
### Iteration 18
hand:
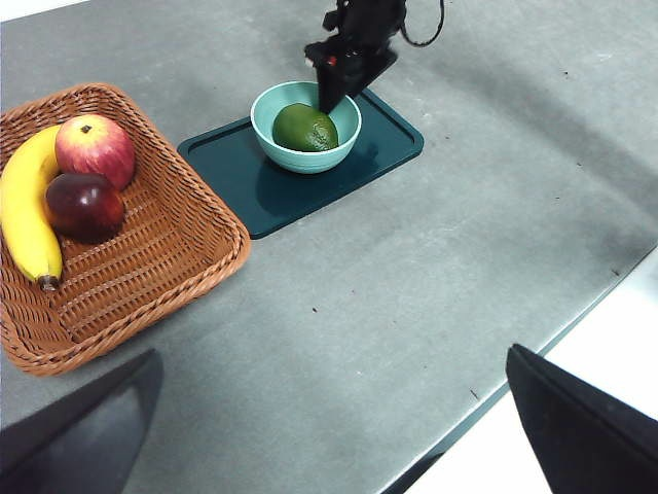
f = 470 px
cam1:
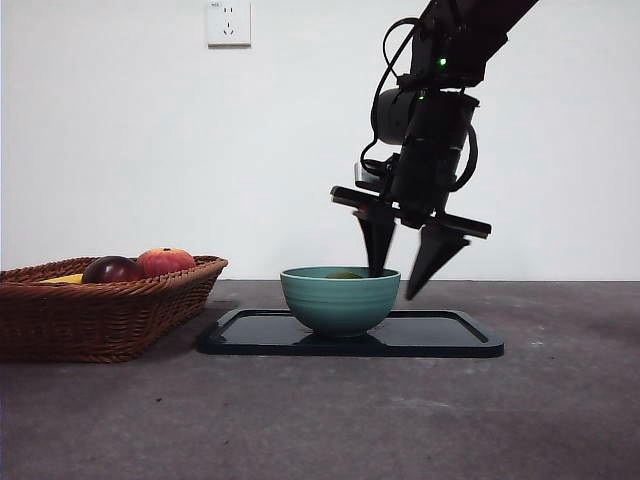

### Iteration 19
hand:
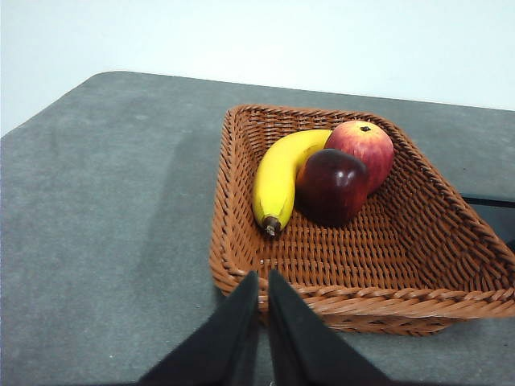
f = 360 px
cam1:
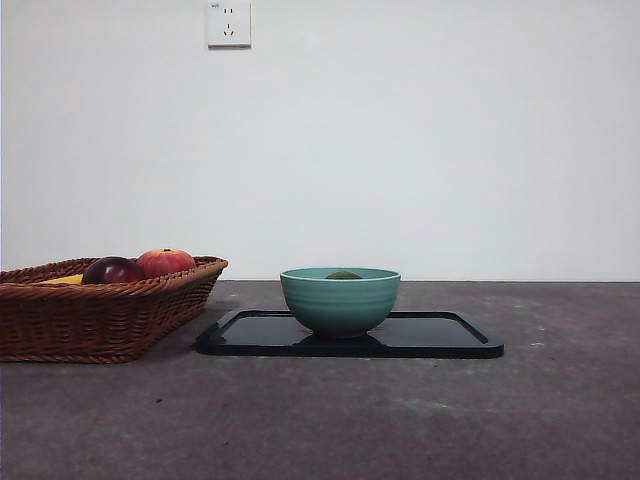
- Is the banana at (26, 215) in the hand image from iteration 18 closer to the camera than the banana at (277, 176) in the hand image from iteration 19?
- No.
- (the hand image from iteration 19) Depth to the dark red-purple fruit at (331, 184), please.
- 11.8 inches.
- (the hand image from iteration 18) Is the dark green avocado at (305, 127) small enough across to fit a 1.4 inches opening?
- No.
